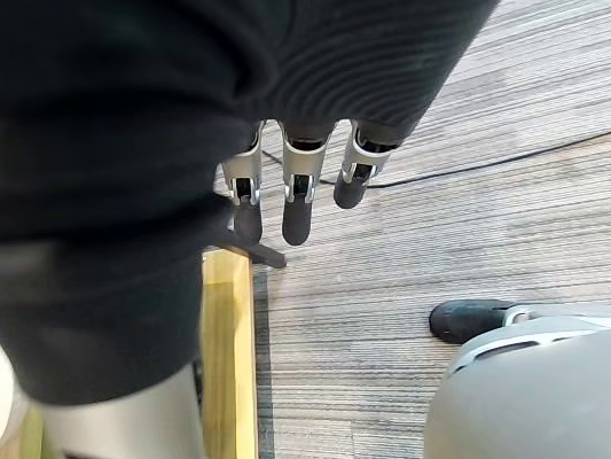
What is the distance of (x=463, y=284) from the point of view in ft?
1.759

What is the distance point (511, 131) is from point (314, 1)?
0.609 metres

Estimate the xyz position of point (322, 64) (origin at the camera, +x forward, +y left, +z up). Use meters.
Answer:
(0.063, -0.003, 0.029)

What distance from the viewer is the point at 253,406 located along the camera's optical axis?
51.9 cm

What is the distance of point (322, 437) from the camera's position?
0.553 m

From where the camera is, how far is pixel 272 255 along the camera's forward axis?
608 millimetres

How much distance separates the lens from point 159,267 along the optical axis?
5.1cm

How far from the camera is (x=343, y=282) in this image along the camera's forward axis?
1.970ft

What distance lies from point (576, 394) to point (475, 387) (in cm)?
2.7

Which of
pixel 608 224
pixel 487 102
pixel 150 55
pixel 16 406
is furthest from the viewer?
pixel 487 102

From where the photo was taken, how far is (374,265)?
589 mm

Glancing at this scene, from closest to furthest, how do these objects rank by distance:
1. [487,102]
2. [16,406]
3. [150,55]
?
[150,55]
[16,406]
[487,102]

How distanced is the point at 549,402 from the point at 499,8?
703mm

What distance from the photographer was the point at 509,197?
54.1 cm

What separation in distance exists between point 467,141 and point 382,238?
0.653ft

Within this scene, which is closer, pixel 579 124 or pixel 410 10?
pixel 410 10

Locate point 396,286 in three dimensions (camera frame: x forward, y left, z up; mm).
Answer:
(570, -145, -92)

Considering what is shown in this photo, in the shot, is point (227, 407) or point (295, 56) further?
point (227, 407)

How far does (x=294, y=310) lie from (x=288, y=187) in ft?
1.642

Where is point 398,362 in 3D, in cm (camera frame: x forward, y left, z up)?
(54.3, -14.4, -20.7)

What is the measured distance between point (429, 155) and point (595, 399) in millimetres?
545

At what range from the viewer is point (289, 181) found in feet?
0.471

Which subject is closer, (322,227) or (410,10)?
(410,10)
